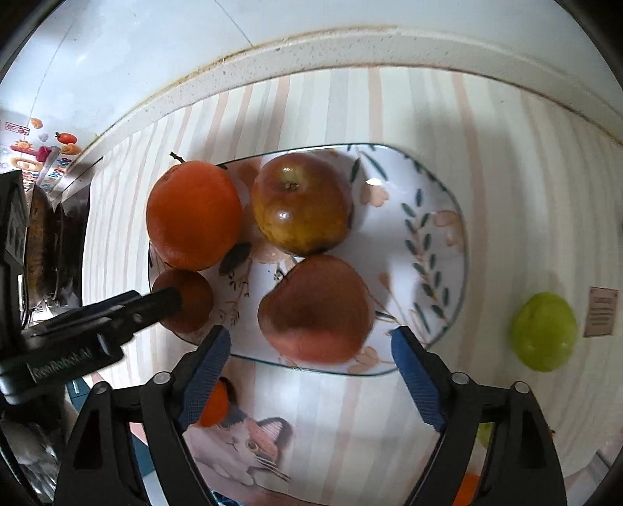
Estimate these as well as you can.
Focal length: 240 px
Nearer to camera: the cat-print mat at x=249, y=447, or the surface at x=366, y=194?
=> the surface at x=366, y=194
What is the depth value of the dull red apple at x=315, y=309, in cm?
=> around 12 centimeters
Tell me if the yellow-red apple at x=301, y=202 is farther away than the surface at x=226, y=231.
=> no
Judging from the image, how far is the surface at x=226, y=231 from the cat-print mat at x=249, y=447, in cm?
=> around 23 centimeters
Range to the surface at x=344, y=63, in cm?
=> around 18 centimeters
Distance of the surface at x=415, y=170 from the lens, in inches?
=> around 6 inches
